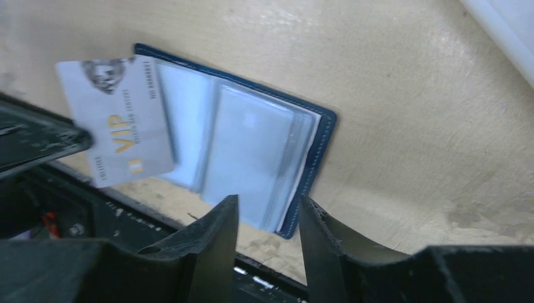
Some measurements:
Q1. If the gripper were to line up with the white credit card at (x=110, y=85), would it shift left or right?
A1. Left

Q2. Does the card holder at (x=250, y=134) lie left or right of the jaws?
A2. Left

Q3. What's the range from the camera to the white credit card?
A3. Approx. 173 mm

